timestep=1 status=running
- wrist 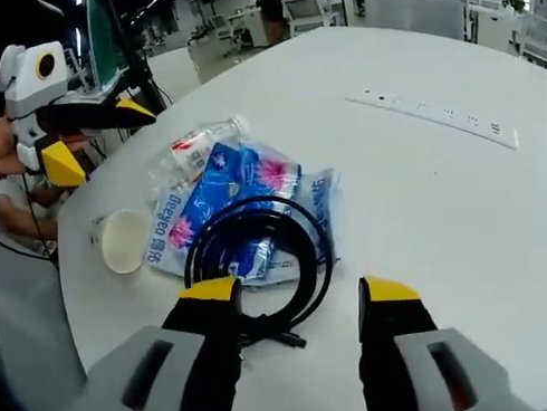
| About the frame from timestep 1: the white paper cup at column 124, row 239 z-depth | 23.0cm |
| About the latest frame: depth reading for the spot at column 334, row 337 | 15.5cm |
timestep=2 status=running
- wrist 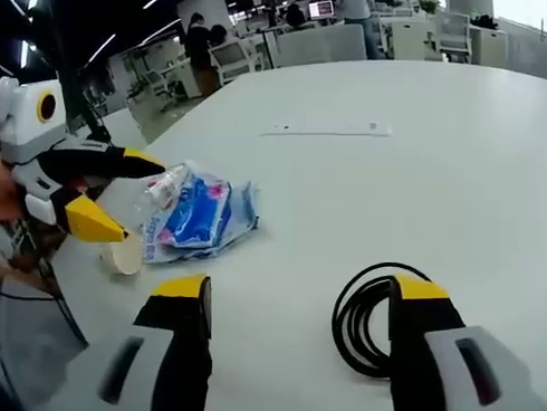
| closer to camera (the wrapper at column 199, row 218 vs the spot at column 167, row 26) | The wrapper at column 199, row 218 |
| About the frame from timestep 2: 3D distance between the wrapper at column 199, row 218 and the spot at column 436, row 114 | 51.7cm |
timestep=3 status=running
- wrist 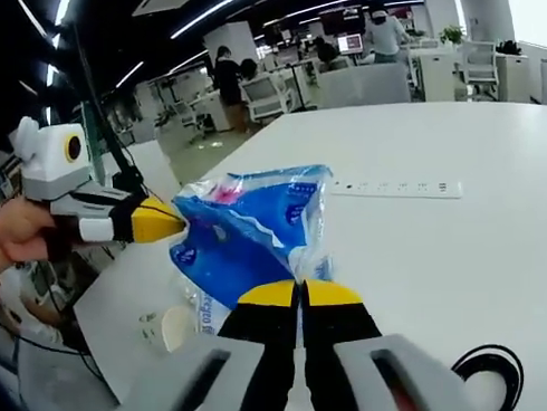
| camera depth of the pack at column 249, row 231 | 14.3cm |
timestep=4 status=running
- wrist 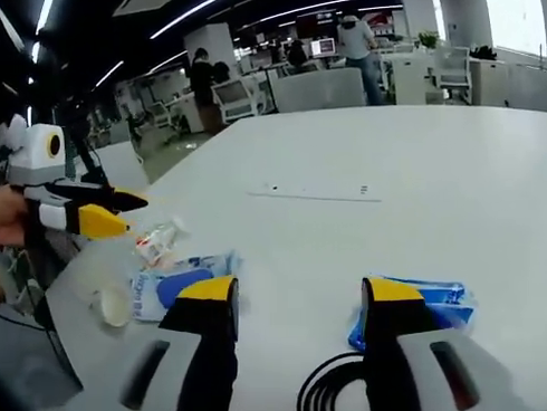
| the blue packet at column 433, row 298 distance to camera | 21.8cm |
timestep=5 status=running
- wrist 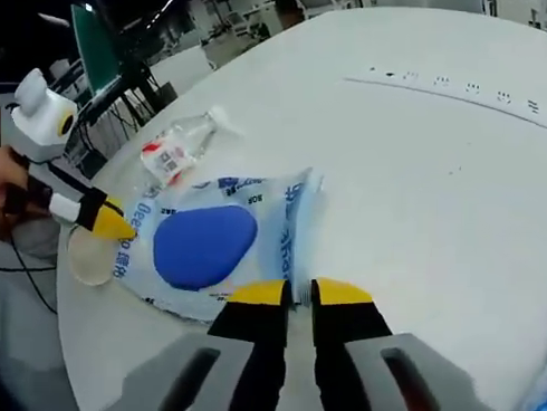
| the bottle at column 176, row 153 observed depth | 24.8cm |
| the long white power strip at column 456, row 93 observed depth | 18.0cm |
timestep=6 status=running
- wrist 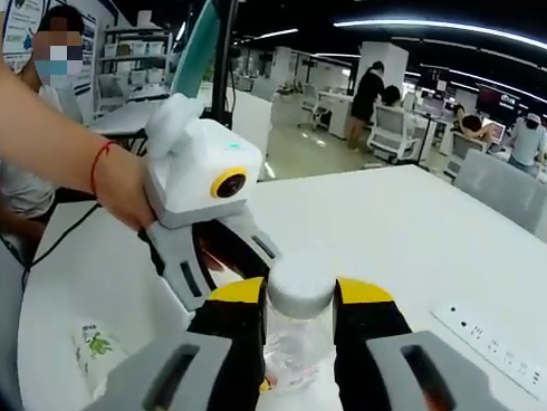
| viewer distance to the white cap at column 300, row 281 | 10.4cm |
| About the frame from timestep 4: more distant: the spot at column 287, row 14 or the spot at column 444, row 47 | The spot at column 287, row 14 |
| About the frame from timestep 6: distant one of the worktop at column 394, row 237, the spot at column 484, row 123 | The spot at column 484, row 123 |
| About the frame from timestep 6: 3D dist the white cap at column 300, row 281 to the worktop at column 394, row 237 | 38.9cm |
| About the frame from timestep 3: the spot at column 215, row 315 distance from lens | 31.2cm |
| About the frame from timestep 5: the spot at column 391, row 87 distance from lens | 22.8cm |
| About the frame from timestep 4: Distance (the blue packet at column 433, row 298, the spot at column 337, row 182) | 32.0cm |
